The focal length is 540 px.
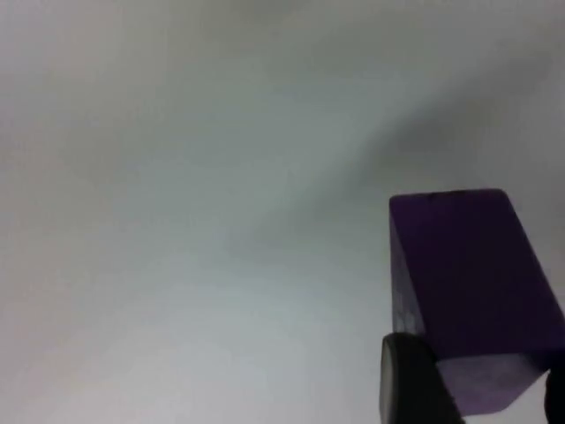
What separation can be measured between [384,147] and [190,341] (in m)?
0.128

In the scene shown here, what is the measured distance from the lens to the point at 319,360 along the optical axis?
0.833 ft

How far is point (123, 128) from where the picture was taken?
249 millimetres

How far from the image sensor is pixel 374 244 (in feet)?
0.828

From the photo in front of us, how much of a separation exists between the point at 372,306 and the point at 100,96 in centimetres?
15.9

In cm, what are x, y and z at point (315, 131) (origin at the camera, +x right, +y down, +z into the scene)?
(1.6, -4.5, 24.9)

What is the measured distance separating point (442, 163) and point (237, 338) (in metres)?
0.126

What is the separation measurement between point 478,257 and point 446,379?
0.097ft

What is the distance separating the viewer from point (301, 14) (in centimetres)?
24.7

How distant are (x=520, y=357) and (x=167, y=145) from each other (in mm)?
181

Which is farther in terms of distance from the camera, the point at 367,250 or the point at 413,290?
the point at 367,250

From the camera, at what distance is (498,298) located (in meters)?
0.122

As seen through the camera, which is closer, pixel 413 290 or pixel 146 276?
pixel 413 290

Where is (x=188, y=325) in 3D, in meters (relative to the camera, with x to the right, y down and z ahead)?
(-0.043, 0.046, 0.252)

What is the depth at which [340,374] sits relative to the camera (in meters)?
0.254

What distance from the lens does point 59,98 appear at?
24.9 centimetres

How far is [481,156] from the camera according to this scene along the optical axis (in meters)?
0.252

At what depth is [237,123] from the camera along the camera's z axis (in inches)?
9.78

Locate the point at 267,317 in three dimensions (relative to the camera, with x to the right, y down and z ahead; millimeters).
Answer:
(-7, 42, 252)
